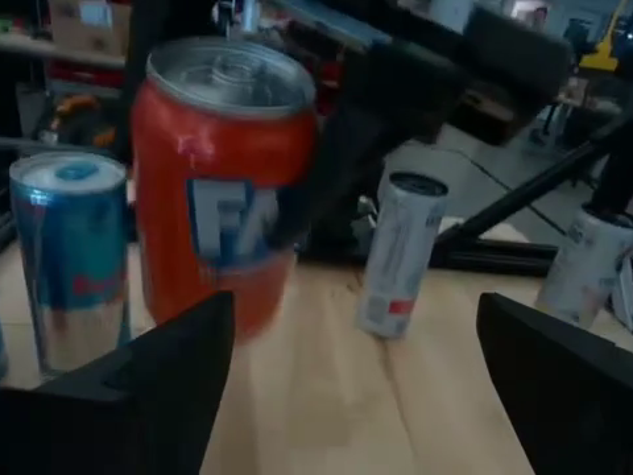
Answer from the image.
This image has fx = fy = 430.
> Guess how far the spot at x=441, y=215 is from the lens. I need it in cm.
37.1 cm.
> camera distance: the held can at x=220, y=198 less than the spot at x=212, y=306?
No.
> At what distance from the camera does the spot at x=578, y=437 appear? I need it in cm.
7.2 cm.
